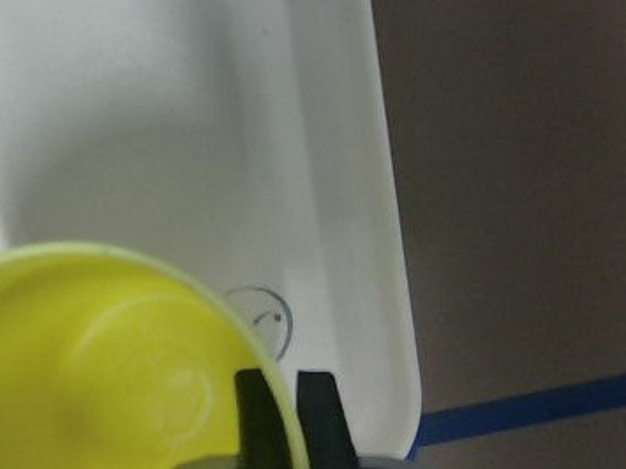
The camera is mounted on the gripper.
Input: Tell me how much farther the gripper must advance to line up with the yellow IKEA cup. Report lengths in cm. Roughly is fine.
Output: Looks like 4 cm.
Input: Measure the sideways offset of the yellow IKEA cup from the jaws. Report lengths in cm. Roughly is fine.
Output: 5 cm to the left, roughly.
